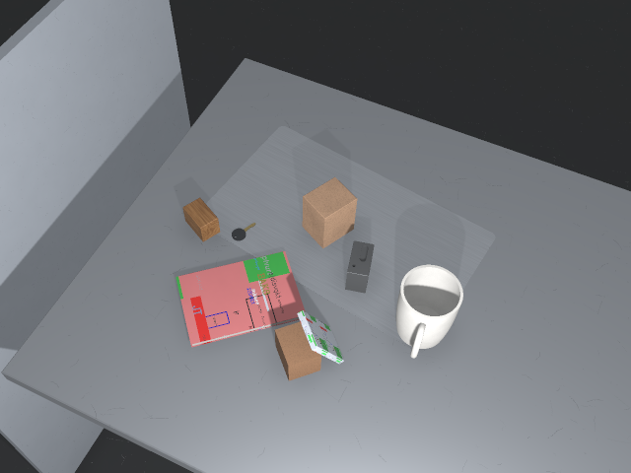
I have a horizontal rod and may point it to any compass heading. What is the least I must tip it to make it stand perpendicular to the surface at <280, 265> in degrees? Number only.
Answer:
90
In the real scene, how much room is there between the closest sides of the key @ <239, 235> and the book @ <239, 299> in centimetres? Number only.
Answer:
5
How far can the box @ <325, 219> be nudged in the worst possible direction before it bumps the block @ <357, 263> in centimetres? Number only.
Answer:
4
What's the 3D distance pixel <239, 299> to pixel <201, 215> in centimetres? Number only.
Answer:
16
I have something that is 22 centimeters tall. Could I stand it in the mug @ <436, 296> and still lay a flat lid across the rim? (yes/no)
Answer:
no
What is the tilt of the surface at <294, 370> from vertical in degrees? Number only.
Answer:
0
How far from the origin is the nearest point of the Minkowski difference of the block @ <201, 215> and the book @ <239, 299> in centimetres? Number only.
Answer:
6
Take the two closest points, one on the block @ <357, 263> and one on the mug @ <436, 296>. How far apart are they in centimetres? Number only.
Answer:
6
